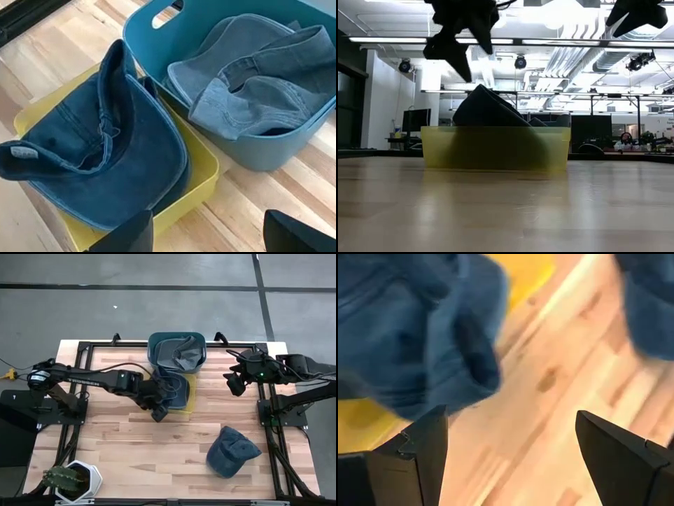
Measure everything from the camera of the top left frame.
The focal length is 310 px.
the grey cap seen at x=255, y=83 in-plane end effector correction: 81 mm to the right, then 20 mm up
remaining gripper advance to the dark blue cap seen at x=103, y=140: 265 mm
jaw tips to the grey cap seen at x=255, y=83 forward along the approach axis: 309 mm
